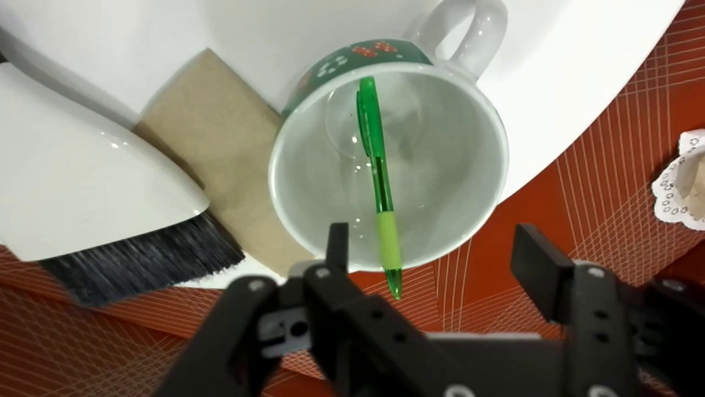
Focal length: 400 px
### Quick check: how far is the green pen at (x=381, y=187) from point (x=533, y=146)? Roughly is fine.
5 inches.

### Roughly how far is point (x=1, y=211) from point (x=403, y=119) in the actual scene? Roughly is fine.
10 inches.

### Measure how far point (x=312, y=164) and point (x=682, y=230) are from each other. Roughly is fine.
32 inches.

### Find the distance between the green pen at (x=381, y=187) and the camera. Roughly is fine.
9 inches.

### Checking: how far is point (x=533, y=146) from my camera right now? Roughly is fine.
12 inches.

### Which is nearer in depth, point (x=1, y=211) or point (x=682, y=230)?
Point (x=1, y=211).

### Point (x=312, y=164) — depth? Roughly is fine.
10 inches.

### How far does the camera sit from point (x=403, y=119)? Roughly is fine.
11 inches.

